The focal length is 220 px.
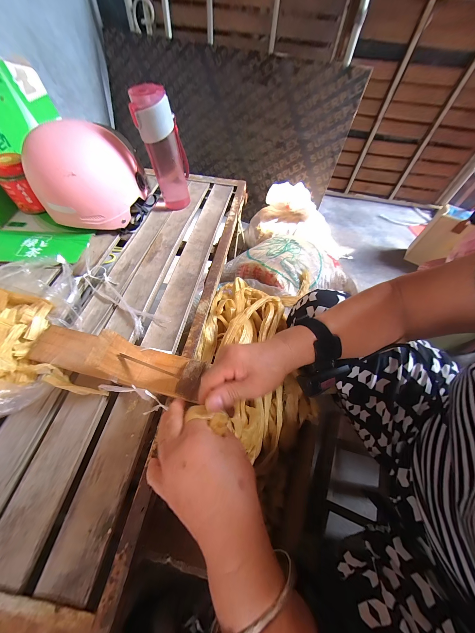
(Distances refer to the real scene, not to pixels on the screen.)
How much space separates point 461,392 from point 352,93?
49.83 inches

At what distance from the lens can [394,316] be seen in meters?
0.281

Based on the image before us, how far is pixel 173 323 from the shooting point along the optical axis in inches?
15.52

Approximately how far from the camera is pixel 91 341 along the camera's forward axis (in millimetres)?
346

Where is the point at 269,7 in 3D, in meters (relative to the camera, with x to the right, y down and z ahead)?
(0.138, -1.325, 0.929)

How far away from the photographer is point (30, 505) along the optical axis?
0.864ft

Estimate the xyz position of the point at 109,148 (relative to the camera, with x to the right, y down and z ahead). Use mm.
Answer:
(-261, -343, 442)

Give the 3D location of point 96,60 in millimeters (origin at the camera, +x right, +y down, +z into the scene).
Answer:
(-690, -1247, 1057)

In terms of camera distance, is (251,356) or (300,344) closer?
(251,356)

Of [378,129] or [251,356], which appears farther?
[378,129]

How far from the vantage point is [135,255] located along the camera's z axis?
48.4cm

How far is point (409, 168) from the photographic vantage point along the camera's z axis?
150.3 centimetres

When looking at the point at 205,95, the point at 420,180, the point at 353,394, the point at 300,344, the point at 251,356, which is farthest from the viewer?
the point at 420,180

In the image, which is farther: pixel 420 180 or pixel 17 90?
pixel 420 180

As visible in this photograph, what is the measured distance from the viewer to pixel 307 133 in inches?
38.87

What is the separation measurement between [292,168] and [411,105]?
0.989 meters

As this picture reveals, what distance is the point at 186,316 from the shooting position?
0.408 meters

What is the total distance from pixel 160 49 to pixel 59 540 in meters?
1.623

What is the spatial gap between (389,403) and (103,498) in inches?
16.76

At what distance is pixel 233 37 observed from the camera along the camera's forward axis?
3.627 feet

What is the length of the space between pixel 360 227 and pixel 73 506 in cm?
170.5

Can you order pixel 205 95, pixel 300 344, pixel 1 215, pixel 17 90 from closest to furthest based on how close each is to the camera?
pixel 300 344 → pixel 1 215 → pixel 17 90 → pixel 205 95

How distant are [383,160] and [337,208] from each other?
0.447 meters
